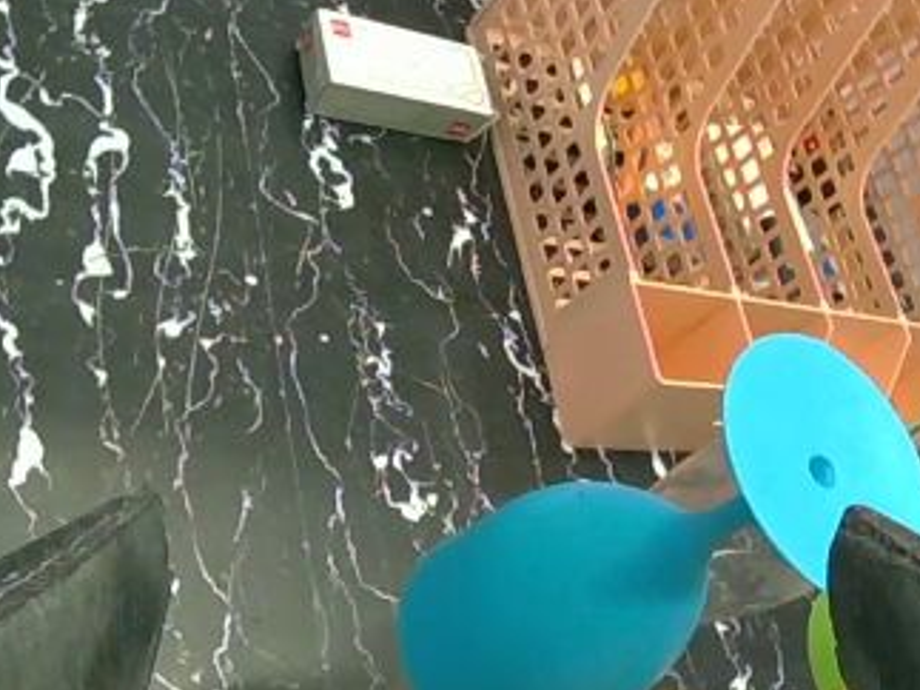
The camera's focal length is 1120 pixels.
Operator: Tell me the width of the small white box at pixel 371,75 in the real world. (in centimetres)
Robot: 6.1 cm
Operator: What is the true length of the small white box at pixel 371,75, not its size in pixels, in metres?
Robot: 0.118 m
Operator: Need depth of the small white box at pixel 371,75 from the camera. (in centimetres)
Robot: 65.7 cm
